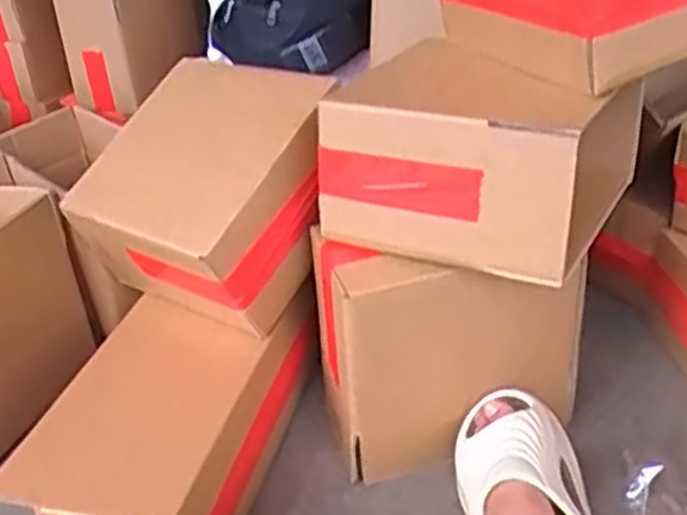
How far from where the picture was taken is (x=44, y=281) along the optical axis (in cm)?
103.1

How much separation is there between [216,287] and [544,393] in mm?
373

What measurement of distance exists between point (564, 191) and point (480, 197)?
8.0cm

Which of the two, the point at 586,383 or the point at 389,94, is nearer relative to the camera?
the point at 389,94

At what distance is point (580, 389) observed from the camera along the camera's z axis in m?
1.009

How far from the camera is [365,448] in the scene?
2.892 ft

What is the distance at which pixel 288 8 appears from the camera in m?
1.340

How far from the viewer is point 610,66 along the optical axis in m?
0.756

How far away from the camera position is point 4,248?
963mm

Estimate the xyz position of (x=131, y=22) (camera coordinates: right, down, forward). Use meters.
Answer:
(-0.421, -0.468, 1.654)

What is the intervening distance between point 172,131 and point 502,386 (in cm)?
46.5

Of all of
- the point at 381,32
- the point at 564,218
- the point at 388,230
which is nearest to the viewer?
the point at 564,218

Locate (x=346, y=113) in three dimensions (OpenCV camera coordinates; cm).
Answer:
(0.3, -13.8, 80.5)

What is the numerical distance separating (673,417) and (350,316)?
0.425 meters

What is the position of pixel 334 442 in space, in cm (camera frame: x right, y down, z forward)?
(-1.0, 21.0, 94.7)

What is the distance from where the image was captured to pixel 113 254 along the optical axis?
99.7 cm

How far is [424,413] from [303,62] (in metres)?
0.709

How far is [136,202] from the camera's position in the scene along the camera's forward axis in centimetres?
101.0

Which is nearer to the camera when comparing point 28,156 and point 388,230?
point 388,230

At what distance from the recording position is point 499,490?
0.760m

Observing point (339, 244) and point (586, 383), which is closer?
point (339, 244)

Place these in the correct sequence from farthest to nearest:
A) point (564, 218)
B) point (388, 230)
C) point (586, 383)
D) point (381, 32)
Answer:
point (381, 32) → point (586, 383) → point (388, 230) → point (564, 218)

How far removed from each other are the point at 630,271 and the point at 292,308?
1.504 ft
